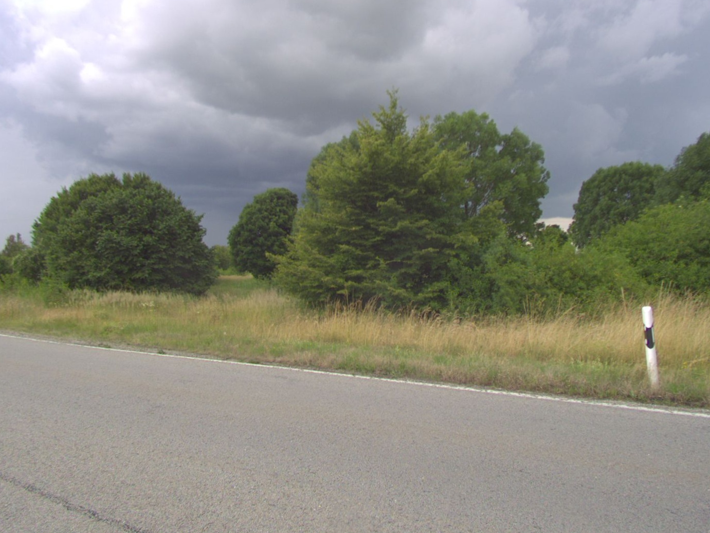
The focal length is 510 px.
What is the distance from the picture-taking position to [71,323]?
15.3m

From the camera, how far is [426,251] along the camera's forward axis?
1646cm

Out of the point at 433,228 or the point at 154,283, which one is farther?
the point at 154,283

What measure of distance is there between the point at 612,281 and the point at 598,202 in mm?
28135

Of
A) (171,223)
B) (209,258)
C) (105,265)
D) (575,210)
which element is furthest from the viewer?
(575,210)

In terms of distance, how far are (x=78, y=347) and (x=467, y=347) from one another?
8.43 m

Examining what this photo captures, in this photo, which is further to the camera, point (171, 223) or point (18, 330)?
point (171, 223)

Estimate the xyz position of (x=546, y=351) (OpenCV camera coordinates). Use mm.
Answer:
(2978, 1277, 8167)

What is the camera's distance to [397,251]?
16.2 meters

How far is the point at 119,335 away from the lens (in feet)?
43.5

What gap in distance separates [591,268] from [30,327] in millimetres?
17077

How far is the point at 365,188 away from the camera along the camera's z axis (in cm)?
1462

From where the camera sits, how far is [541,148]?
21838mm

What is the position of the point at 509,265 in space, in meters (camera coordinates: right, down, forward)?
(4.49, -0.02, 15.25)

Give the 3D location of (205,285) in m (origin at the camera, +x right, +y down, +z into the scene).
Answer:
(-8.53, 1.07, 28.94)

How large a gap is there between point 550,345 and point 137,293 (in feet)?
74.2

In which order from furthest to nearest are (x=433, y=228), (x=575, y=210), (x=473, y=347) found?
(x=575, y=210), (x=433, y=228), (x=473, y=347)

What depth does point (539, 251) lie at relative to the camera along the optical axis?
52.6 ft

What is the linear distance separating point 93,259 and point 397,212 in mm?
18437

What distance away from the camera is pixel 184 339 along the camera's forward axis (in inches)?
467

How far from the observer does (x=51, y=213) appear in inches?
1359

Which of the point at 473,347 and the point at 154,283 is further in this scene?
the point at 154,283

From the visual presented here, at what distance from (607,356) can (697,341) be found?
1.98 metres
